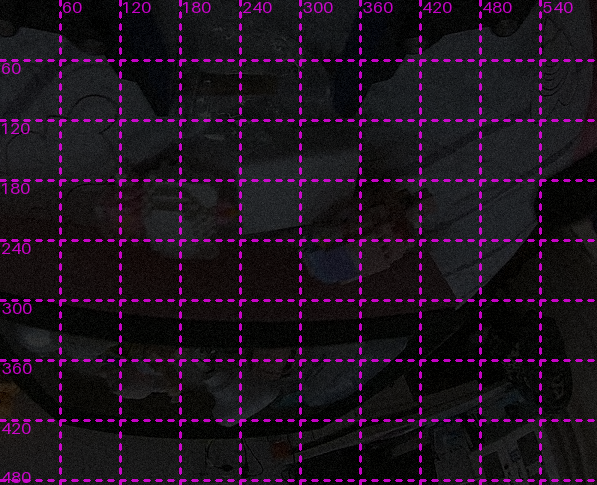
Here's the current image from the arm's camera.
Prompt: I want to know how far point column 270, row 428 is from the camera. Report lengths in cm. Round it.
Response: approx. 32 centimetres

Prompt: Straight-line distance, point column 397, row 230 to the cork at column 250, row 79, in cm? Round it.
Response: approx. 8 centimetres

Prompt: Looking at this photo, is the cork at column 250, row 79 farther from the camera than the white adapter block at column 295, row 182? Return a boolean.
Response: false

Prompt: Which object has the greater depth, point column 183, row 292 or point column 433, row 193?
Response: point column 433, row 193

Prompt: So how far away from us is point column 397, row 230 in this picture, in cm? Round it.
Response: approx. 13 centimetres

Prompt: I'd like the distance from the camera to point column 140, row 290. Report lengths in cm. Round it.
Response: approx. 13 centimetres

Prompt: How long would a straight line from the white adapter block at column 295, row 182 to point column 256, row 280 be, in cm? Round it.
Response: approx. 6 centimetres

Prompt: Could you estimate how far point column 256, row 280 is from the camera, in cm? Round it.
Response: approx. 16 centimetres

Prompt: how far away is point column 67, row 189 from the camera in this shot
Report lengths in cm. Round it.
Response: approx. 12 centimetres

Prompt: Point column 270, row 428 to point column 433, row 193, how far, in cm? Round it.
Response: approx. 29 centimetres

